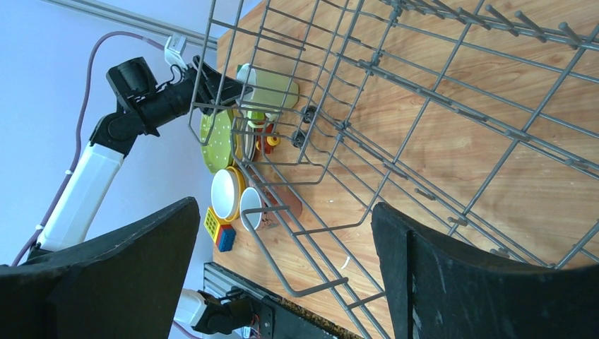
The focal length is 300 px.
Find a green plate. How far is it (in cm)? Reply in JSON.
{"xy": [217, 150], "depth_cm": 77.9}
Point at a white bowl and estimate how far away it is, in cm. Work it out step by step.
Position in the image: (225, 185)
Edge pixels: (224, 169), (224, 218)
Span in pixels = 218 − 169 = 49 px
Physical span ≈ 11.1 cm
Depth = focal length × physical span / span in pixels = 300 × 11.1 / 49 = 68.0 cm
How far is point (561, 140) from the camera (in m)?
0.29
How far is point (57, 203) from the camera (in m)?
0.50
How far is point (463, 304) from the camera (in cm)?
6.5
